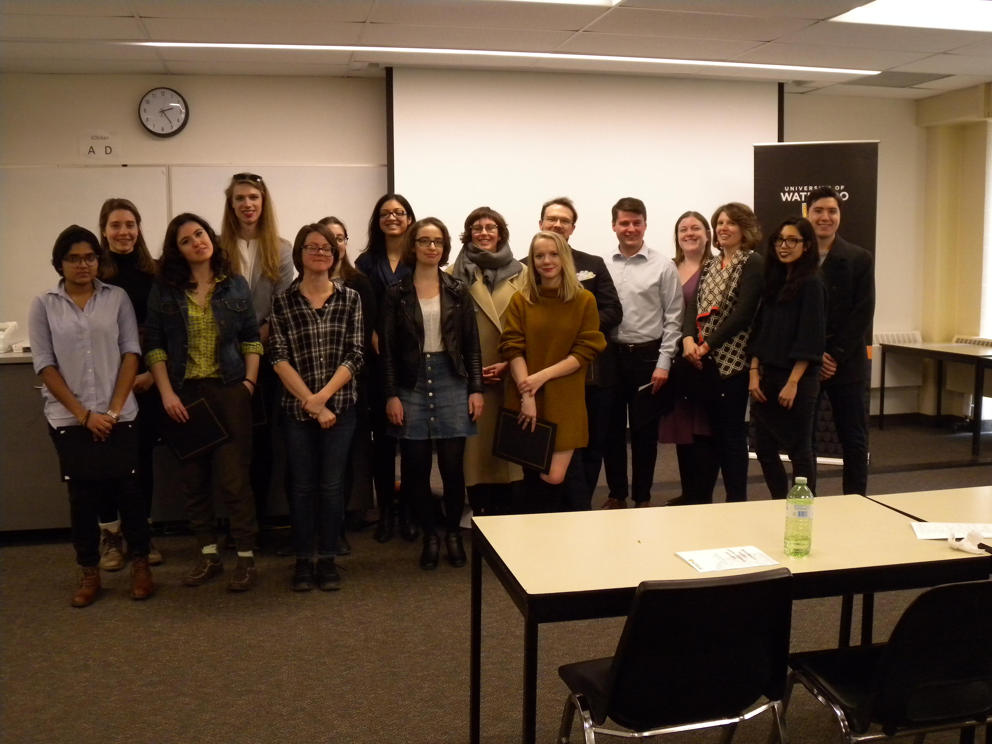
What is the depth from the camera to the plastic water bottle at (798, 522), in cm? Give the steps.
Edge pixels: (801, 477), (796, 557)
Physical size across the line of sight: about 18.0 cm
Size in pixels = sqrt((801 - 796)^2 + (557 - 477)^2) = 80 px
Focal length: about 850 px
Distance = focal length * physical size / size in pixels = 850 * 18.0 / 80 = 191.2 cm
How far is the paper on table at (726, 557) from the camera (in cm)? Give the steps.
Edge pixels: (675, 553), (778, 562)
Physical size across the line of sight: about 23.0 cm
Size in pixels = sqrt((778 - 675)^2 + (562 - 553)^2) = 103 px
Distance = focal length * physical size / size in pixels = 850 * 23.0 / 103 = 189.8 cm
